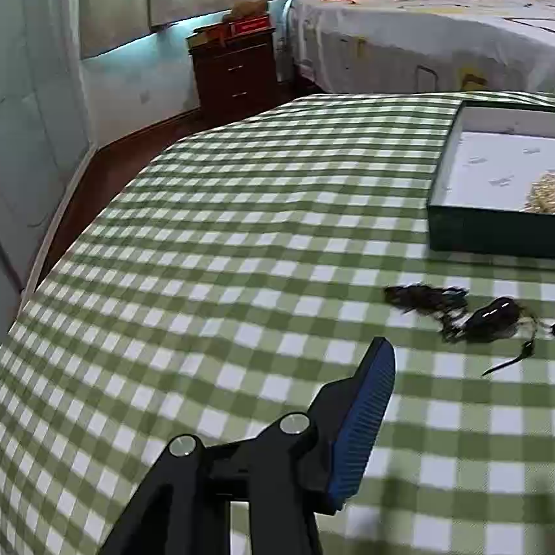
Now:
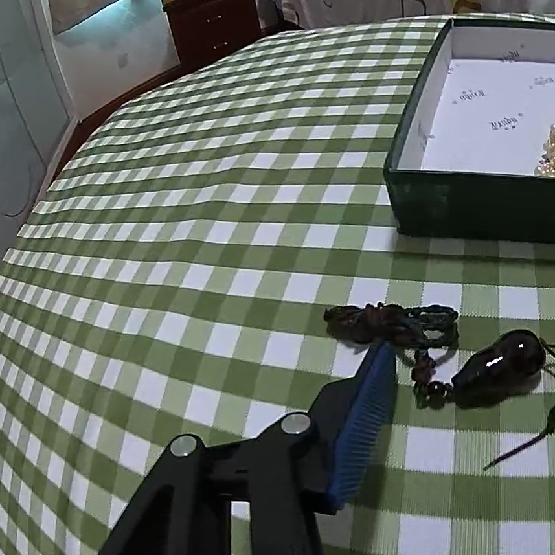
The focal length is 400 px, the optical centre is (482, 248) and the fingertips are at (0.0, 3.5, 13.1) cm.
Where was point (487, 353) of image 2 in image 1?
[485, 309]
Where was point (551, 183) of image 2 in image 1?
[528, 216]
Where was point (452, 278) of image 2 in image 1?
[464, 274]
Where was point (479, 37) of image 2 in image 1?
[484, 115]
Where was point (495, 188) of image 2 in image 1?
[495, 219]
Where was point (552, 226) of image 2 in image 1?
[529, 245]
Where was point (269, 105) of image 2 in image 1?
[322, 157]
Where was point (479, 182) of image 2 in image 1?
[484, 215]
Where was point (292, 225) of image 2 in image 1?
[353, 240]
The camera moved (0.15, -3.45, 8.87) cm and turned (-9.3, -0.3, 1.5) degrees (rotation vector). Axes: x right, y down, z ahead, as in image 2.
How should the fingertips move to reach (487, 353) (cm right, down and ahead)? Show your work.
Match in image 1: (485, 309)
Lens distortion: small
Without the rotation = (485, 309) rotated by (9.3, 0.3, -1.5) degrees = (488, 243)
Disparity in y = 243 - 353 = -110 px
Pixels from centre = 243 - 248 = -5 px
Depth = (focal length × move down - pixels from centre × move ahead) / disparity = (400 × (-3.45) - (-5) × 8.87) / (-110) = (-1380 - (-44.35)) / (-110) = -1335.65 / (-110) = 12.1 cm
Right of the camera = (x - centre x) × depth / focal length = (487 - 482) × 12.1 / 400 = 0.2 cm
Down from the camera = (y - centre y) × depth / focal length = (353 - 248) × 12.1 / 400 = 3.2 cm
From the fingertips = (right, down, depth) - fingertips = (0.2, 3.2, 12.1) - (0.0, 3.5, 13.1) = (0.2, -0.3, -1.0) cm
Between the fingers? yes
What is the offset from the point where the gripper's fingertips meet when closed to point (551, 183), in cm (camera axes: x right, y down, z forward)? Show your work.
Match in image 1: (528, 216)
Lens distortion: small
Without the rotation = (528, 216) rotated by (9.3, 0.3, -1.5) degrees = (530, 148)
Disparity in y = 148 - 183 = -35 px
Pixels from centre = 148 - 248 = -100 px
Depth = (focal length × move down - pixels from centre × move ahead) / disparity = (400 × (-3.45) - (-100) × 8.87) / (-35) = (-1380 - (-887)) / (-35) = -493 / (-35) = 14.1 cm
Right of the camera = (x - centre x) × depth / focal length = (551 - 482) × 14.1 / 400 = 2.4 cm
Down from the camera = (y - centre y) × depth / focal length = (183 - 248) × 14.1 / 400 = -2.3 cm
From the fingertips = (right, down, depth) - fingertips = (2.4, -2.3, 14.1) - (0.0, 3.5, 13.1) = (2.4, -5.8, 1.0) cm
Between the fingers? no
